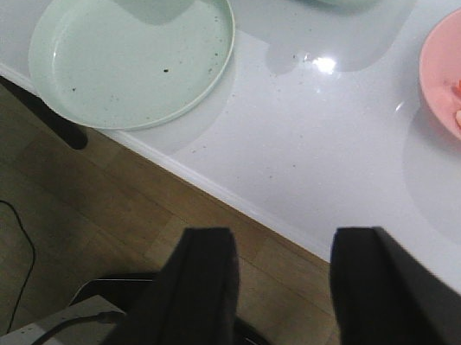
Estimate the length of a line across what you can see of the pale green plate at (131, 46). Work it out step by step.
Actual span ≈ 18.3 cm
Edges: (31, 43), (233, 43)
Span in pixels = 233 − 31 = 202 px
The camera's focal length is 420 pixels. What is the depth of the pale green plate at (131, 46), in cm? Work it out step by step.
Distance = focal length × actual span ÷ span in pixels = 420 × 18.3 ÷ 202 = 38.0 cm
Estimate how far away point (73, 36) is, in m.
0.411
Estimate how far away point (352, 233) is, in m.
0.104
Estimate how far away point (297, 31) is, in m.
0.400
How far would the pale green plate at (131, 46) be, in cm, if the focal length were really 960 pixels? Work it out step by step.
Distance = focal length × actual span ÷ span in pixels = 960 × 18.3 ÷ 202 = 87.0 cm
